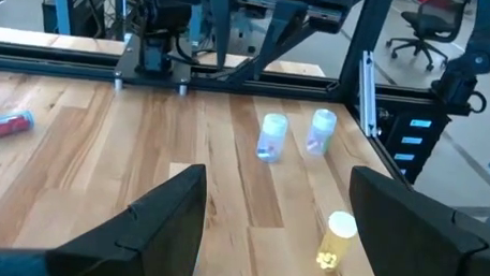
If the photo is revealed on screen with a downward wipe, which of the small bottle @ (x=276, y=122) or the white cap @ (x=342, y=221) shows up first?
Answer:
the small bottle
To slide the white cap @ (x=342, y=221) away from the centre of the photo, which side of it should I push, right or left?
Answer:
left
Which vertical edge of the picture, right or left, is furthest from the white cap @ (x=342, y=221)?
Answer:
left
